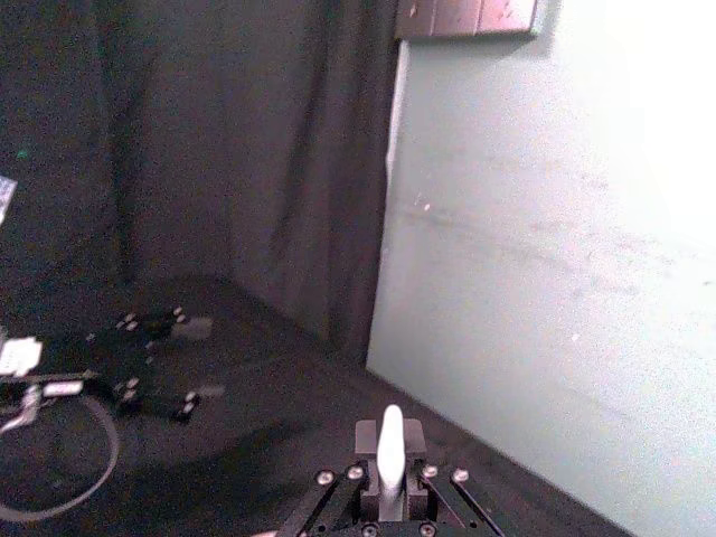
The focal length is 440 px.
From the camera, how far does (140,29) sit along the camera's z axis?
0.654 metres

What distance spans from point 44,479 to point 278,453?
7.89 inches

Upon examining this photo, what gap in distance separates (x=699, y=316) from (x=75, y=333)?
0.720 metres

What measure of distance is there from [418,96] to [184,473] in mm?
732

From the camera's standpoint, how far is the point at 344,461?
435 mm

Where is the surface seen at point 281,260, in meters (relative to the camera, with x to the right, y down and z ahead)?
(-0.157, -0.019, 0.915)

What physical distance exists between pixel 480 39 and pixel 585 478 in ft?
2.462

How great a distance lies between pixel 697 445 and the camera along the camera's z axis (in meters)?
0.605

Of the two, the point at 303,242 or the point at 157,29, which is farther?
the point at 303,242

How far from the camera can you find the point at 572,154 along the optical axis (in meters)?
0.663

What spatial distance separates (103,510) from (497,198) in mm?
681

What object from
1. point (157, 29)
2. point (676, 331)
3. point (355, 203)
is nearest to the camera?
point (676, 331)

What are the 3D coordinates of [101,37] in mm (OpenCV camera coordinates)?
(-370, -335, 630)

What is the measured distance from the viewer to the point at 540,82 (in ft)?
2.224

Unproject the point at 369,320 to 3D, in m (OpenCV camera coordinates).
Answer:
(0.028, 0.113, 0.976)

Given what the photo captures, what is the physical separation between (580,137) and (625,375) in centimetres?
36.3

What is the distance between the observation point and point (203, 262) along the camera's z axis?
858 mm

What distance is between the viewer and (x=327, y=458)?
0.436 metres

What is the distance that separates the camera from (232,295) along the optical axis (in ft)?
2.593

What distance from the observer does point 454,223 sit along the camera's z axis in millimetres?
823

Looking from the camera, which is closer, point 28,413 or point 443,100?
point 28,413

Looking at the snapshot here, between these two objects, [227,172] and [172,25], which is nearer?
[172,25]

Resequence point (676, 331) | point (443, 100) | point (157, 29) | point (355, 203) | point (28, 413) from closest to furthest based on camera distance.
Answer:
point (28, 413)
point (676, 331)
point (157, 29)
point (443, 100)
point (355, 203)
